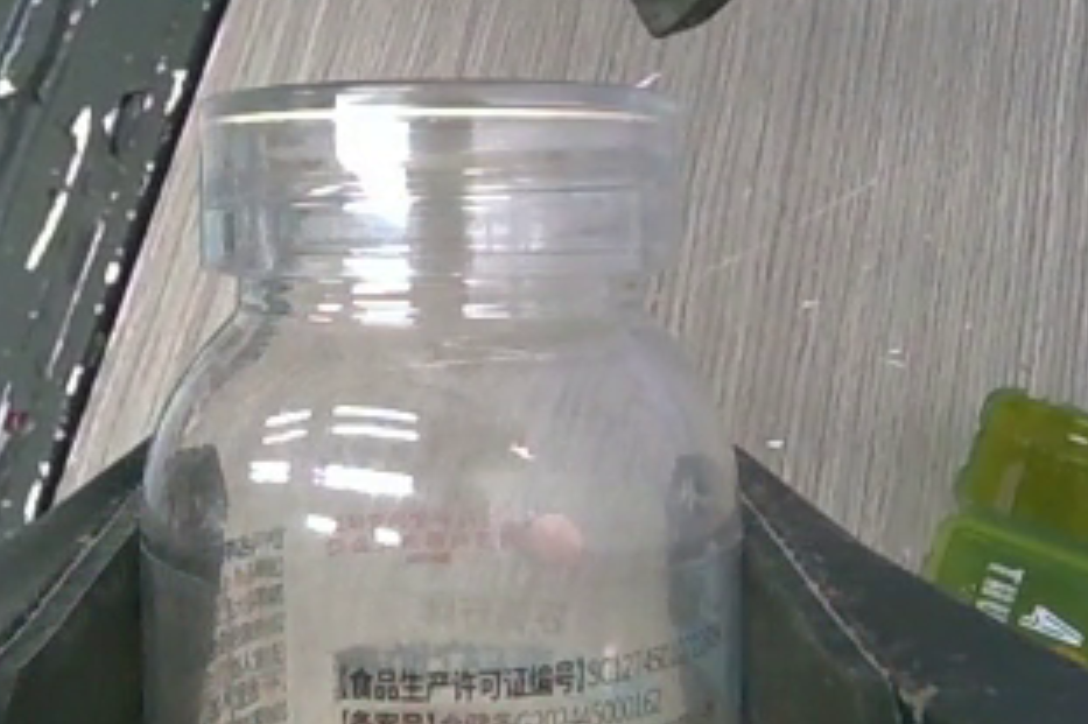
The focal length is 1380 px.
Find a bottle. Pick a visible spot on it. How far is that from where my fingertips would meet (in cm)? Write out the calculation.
Where the fingertips would meet: pixel (443, 471), depth ~ 14.9 cm
Bottle: pixel (439, 508), depth ~ 9.6 cm
Forward = object depth - fingertip depth = 9.6 - 14.9 = -5.3 cm
Right of the fingertips ~ 0.0 cm
Down from the fingertips ~ -0.4 cm
Straight-line distance = sqrt(forward**2 + right**2 + down**2) = sqrt((-5.3)**2 + 0.0**2 + (-0.4)**2) = 5.3 cm
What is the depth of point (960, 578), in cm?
26.7
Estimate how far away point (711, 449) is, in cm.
10.8
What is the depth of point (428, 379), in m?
0.098
